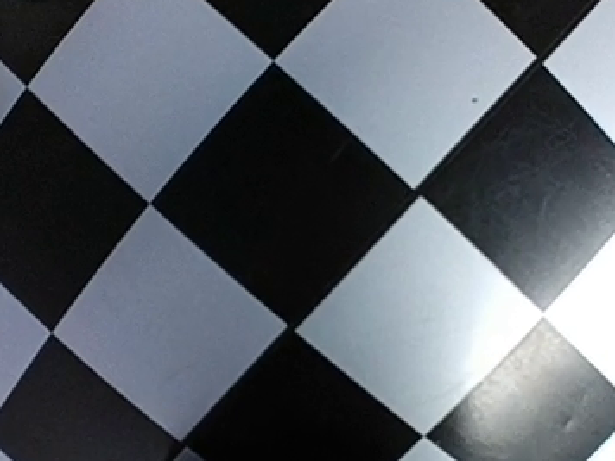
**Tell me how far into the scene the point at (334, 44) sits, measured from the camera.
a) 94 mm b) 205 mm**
a)

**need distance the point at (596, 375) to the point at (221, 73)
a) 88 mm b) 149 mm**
a)

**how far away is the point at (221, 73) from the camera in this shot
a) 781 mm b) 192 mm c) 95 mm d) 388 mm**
c)

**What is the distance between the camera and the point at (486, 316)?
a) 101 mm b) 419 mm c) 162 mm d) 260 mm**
a)

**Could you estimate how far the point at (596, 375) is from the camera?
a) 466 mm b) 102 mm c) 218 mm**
b)

